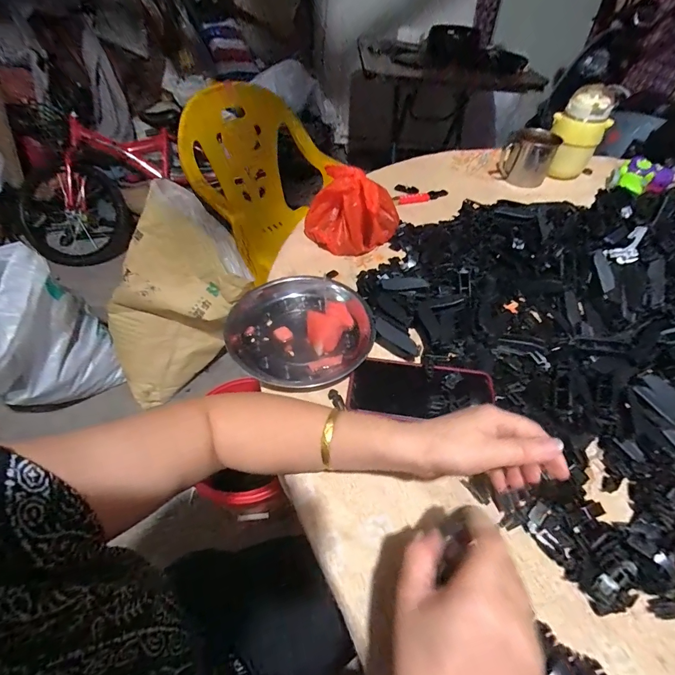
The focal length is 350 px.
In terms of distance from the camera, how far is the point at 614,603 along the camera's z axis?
0.948ft

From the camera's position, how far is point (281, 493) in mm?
788

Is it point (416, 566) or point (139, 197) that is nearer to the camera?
point (416, 566)

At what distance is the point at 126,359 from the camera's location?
1124 mm

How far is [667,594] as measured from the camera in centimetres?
29.3

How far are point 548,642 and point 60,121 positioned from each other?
190.3 cm

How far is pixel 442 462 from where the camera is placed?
269mm

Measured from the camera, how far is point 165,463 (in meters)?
0.282

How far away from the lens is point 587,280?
513 mm

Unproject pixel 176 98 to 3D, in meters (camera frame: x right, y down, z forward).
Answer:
(-0.738, -1.093, 1.606)

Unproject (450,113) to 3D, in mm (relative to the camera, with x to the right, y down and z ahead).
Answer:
(771, -1538, 2405)

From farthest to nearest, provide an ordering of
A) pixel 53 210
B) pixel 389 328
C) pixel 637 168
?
1. pixel 53 210
2. pixel 637 168
3. pixel 389 328

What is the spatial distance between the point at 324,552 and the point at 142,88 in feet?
6.537

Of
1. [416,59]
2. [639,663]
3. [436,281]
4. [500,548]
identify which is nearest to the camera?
[500,548]

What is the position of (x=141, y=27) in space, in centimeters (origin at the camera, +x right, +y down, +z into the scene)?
(-65.6, -103.8, 117.5)

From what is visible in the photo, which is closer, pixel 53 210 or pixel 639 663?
pixel 639 663

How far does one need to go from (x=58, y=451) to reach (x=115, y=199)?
173.6cm

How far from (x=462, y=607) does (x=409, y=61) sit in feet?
8.631

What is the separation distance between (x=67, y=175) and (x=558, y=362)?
6.212 feet

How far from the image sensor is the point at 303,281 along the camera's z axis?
0.516 m

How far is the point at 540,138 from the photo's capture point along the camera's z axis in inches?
29.84

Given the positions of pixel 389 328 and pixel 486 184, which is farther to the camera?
pixel 486 184

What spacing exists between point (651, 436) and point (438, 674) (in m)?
0.349
